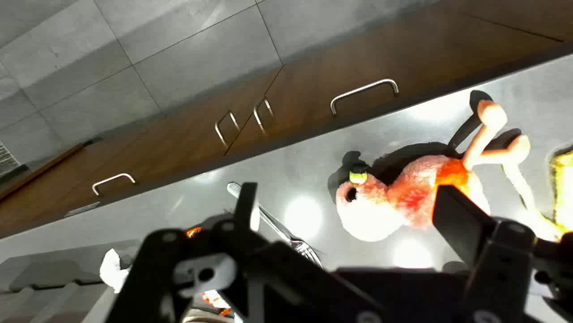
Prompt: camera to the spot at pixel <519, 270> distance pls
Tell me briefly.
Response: 3.5 inches.

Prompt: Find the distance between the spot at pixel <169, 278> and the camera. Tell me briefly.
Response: It's roughly 3.5 inches from the lens.

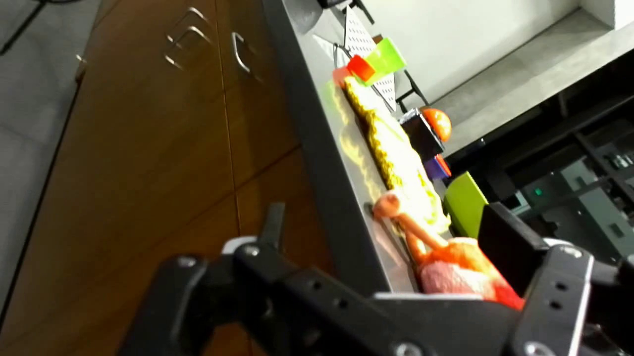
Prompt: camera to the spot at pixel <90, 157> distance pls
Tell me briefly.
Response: 33.9 inches.

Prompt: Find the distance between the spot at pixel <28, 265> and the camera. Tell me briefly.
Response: It's roughly 31.7 inches from the lens.

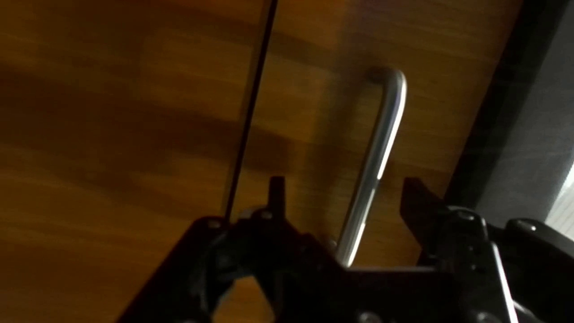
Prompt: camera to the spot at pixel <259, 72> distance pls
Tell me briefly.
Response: 6.2 inches.

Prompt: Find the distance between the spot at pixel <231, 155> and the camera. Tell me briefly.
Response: It's roughly 6.7 inches from the lens.

